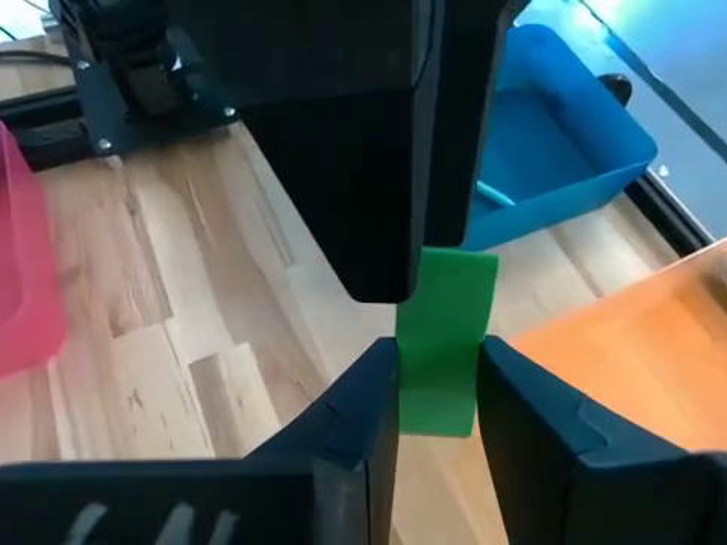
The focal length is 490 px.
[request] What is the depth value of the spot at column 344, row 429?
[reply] About 6.6 cm.
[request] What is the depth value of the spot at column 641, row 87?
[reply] About 187.1 cm.
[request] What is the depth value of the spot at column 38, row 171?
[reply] About 43.9 cm.
